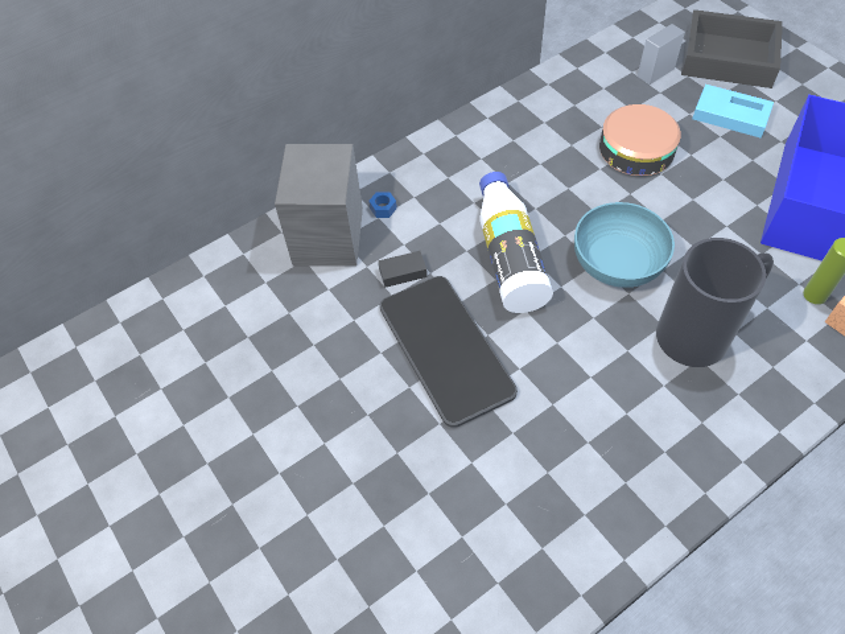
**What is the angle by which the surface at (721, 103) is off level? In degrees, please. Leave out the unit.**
0

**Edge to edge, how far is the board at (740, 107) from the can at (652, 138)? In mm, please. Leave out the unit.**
45

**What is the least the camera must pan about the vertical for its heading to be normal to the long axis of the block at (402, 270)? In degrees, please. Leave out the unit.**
16

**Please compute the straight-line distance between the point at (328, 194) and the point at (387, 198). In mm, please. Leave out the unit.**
125

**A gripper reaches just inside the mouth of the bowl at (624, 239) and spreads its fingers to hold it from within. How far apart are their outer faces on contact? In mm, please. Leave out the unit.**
94

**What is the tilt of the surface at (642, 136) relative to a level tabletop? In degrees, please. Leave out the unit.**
0

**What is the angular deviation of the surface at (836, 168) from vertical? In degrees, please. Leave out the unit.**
90

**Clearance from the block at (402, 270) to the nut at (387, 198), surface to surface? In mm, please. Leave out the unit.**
64

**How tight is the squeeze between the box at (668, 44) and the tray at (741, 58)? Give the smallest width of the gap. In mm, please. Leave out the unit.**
9

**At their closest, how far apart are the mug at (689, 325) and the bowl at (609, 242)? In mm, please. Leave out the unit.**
28

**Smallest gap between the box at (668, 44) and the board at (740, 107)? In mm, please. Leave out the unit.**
52

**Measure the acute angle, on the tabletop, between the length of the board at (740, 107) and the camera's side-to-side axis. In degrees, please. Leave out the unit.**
25

